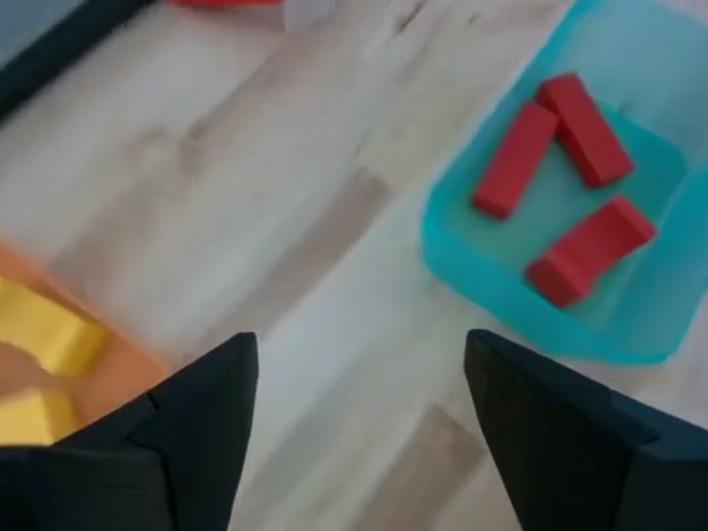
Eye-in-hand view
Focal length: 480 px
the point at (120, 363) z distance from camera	25.8 centimetres
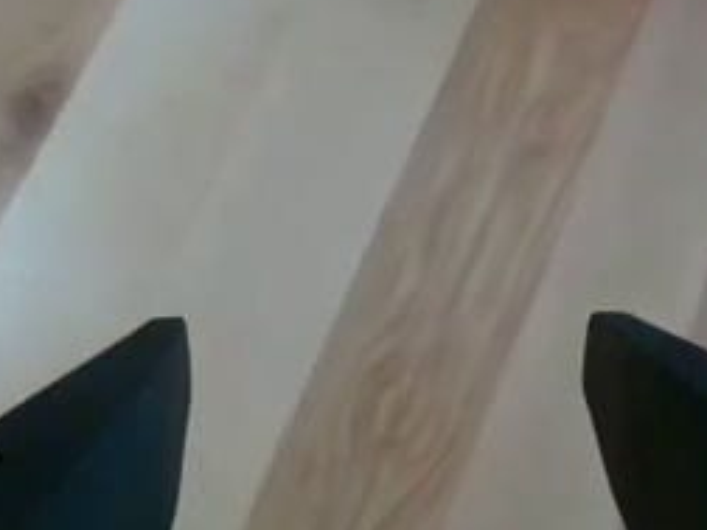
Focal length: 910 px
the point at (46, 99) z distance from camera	23.0 centimetres
